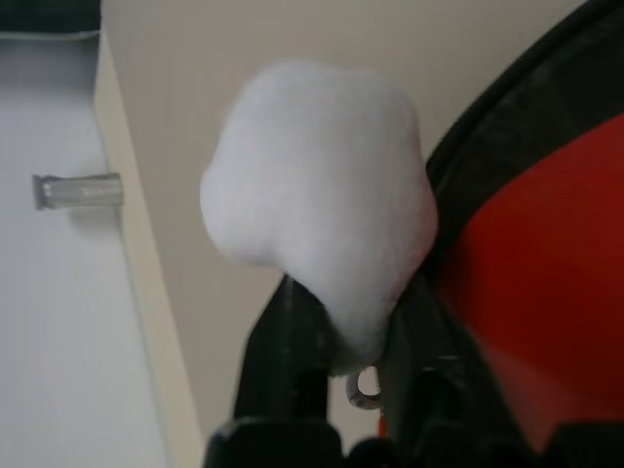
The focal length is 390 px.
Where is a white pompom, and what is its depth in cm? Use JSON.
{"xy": [317, 194], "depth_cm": 6.7}
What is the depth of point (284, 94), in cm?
7.1
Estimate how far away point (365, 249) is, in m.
0.07
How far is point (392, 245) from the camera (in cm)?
6.8
